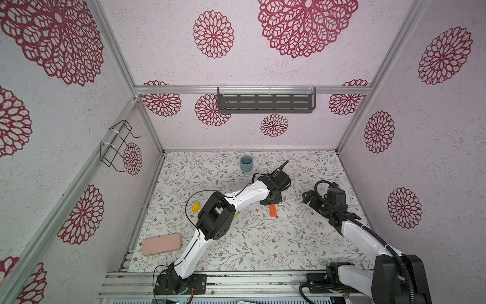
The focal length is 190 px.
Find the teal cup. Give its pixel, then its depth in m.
(246, 162), 1.111 m
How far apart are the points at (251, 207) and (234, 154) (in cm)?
39.5
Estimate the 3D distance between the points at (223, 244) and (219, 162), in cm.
50.4
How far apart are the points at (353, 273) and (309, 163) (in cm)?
69.8
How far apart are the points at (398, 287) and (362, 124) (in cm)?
89.7
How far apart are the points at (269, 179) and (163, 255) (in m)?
0.574
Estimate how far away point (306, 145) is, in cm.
127.8
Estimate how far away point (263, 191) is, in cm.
66.0
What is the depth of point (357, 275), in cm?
55.9
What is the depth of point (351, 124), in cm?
111.2
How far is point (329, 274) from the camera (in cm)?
68.4
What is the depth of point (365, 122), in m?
1.041
